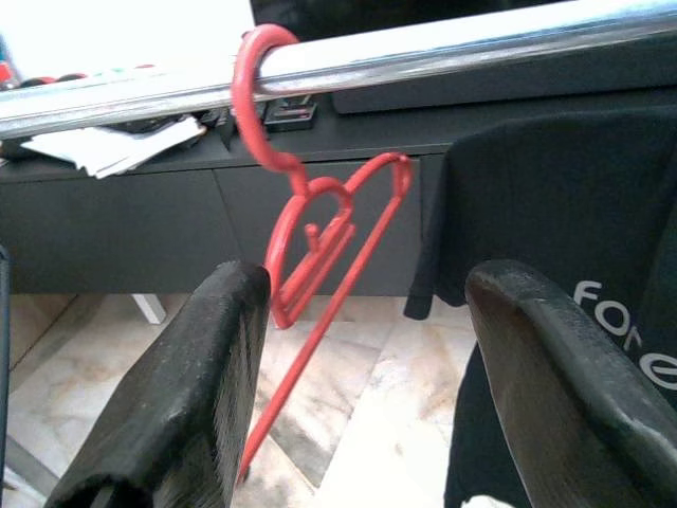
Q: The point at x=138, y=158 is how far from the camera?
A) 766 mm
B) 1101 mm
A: A
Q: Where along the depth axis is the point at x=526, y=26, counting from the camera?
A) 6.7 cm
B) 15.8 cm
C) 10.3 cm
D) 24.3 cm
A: B
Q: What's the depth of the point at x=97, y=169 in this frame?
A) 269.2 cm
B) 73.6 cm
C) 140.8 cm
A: B
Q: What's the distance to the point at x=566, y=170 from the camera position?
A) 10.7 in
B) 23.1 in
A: A
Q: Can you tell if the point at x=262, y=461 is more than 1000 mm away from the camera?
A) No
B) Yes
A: A
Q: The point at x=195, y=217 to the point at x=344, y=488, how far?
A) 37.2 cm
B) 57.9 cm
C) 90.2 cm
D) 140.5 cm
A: B
